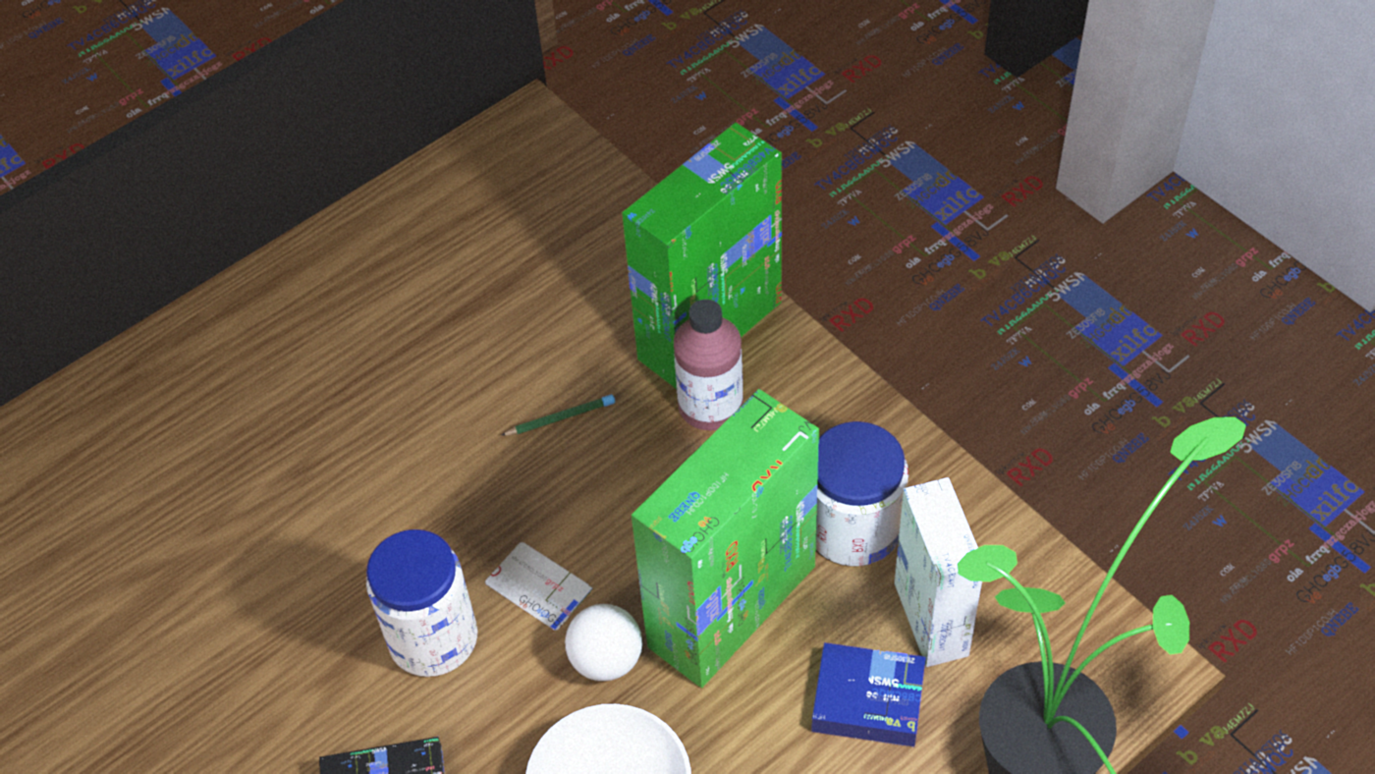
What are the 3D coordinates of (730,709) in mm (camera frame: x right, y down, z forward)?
(37, 281, 1629)

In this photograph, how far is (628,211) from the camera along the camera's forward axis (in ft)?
5.49

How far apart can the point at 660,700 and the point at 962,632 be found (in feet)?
0.89

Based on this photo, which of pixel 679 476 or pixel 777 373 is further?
pixel 777 373

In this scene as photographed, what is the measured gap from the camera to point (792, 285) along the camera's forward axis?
116.40 inches

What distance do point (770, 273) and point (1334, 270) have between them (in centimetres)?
139.6

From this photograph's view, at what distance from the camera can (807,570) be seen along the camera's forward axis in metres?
1.70

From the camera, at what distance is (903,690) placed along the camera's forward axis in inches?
63.11

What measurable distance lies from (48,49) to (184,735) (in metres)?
2.06

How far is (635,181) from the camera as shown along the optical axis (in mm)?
1994

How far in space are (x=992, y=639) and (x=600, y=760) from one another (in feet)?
1.19

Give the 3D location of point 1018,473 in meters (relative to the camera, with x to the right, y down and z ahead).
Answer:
(0.484, 0.127, 2.733)

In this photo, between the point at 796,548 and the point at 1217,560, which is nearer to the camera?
the point at 796,548

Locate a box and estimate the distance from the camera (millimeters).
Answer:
(934, 572), 1527 millimeters

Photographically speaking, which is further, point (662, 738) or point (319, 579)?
point (319, 579)

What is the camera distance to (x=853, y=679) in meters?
1.61

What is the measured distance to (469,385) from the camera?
6.055ft

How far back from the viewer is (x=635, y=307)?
70.14 inches

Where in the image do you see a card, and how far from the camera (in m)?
(538, 585), 1.709 m
